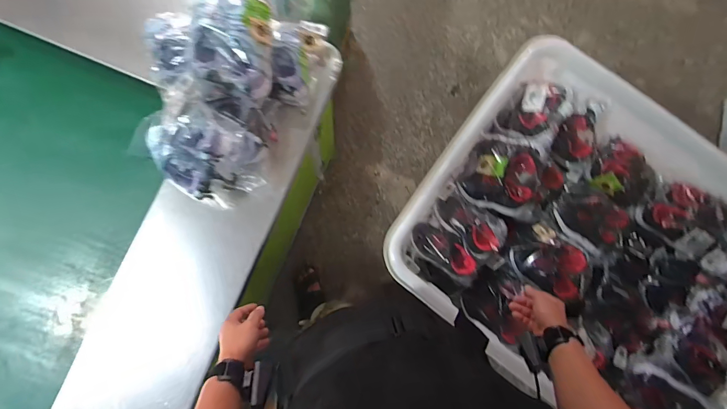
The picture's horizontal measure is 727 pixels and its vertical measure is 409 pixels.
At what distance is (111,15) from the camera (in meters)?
1.183

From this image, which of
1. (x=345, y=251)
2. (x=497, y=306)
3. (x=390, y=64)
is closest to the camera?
(x=497, y=306)

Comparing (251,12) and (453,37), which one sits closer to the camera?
(251,12)

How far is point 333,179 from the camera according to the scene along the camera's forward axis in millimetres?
1556

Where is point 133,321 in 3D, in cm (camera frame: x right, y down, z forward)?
(-47.6, 24.3, 78.3)

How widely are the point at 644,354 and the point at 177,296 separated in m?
1.194

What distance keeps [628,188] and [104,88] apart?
137.2cm

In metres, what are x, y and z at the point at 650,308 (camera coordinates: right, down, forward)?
(0.835, 0.303, 1.100)

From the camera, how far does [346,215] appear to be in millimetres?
1544

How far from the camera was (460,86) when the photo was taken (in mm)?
1700

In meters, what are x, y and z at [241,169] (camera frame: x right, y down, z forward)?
(-0.242, -0.070, 0.752)

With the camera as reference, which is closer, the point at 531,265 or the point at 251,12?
the point at 251,12

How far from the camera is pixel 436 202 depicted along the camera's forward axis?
1.016m

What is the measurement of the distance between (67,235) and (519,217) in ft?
3.555

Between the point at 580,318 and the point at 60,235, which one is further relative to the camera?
the point at 580,318

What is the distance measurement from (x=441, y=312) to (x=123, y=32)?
4.222 feet

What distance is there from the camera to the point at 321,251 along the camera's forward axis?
1512 millimetres

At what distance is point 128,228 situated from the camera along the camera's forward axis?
83.3cm

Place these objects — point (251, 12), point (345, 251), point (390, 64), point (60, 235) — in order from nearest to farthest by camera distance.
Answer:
point (251, 12) → point (60, 235) → point (345, 251) → point (390, 64)

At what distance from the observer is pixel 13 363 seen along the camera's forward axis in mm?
754

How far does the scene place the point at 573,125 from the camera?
106.6 cm

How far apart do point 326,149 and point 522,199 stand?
0.788m

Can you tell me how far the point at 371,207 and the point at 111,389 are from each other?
41.16 inches
